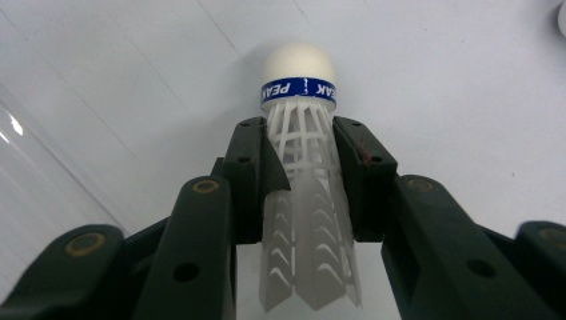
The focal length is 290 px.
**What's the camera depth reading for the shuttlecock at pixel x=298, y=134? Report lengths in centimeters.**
8.1 centimetres

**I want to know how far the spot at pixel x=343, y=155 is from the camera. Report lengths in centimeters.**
9.1 centimetres

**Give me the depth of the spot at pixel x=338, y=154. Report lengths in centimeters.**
9.2 centimetres

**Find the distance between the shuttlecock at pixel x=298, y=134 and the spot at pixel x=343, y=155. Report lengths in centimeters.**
1.9 centimetres

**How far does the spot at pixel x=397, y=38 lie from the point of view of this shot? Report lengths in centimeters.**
12.0 centimetres

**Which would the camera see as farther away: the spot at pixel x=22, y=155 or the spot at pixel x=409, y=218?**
The spot at pixel x=22, y=155

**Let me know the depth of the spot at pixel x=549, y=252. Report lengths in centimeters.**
5.8 centimetres

